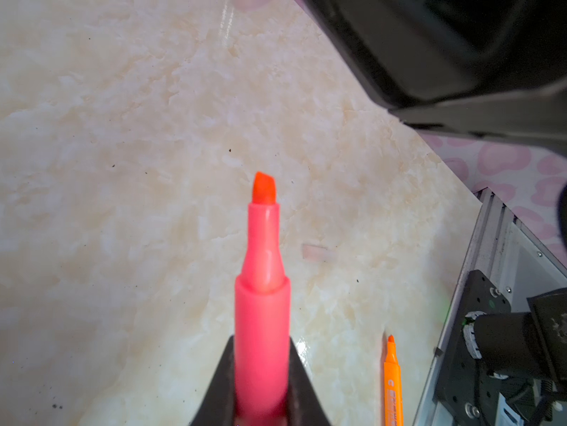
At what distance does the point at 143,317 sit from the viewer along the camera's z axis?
18.6 cm

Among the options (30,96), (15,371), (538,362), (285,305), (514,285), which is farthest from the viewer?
(514,285)

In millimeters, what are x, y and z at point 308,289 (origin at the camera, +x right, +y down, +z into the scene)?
(25, 77, 263)

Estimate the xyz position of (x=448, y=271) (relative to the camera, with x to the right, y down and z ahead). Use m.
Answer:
(0.238, 0.079, 0.376)

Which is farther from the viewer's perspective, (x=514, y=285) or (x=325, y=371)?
(x=514, y=285)

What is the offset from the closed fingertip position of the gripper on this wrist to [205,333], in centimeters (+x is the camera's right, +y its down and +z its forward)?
(-5.8, 4.8, 10.9)

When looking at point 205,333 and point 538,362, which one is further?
point 538,362

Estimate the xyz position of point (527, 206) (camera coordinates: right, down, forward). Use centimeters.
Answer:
(46.7, -1.3, 51.4)

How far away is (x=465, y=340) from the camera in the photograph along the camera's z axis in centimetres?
31.9

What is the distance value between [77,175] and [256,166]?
184mm

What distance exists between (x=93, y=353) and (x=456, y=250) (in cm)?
47.7

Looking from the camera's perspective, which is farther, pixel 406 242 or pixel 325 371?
pixel 406 242

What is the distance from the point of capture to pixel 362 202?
1.159 feet

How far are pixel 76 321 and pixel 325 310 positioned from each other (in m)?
0.225

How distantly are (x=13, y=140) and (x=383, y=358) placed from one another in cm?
41.6

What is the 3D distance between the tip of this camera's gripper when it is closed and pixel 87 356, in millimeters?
158

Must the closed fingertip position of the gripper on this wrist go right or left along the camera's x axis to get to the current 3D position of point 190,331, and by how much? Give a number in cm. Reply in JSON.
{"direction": "left", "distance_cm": 7.0}

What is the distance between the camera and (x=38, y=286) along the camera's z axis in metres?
0.162

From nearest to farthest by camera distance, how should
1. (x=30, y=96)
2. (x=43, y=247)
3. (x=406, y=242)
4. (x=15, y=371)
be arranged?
(x=15, y=371), (x=43, y=247), (x=30, y=96), (x=406, y=242)

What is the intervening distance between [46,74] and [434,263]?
0.527 m

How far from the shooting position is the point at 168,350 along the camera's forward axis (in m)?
0.186

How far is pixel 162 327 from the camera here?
19.0cm

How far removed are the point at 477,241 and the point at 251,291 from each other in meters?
0.504

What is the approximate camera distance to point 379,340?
27.9 cm

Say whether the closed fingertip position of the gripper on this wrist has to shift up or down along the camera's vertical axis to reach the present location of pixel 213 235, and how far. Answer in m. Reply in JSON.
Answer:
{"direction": "up", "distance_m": 0.029}

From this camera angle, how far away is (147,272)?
0.654 ft

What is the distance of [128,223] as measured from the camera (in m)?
0.206
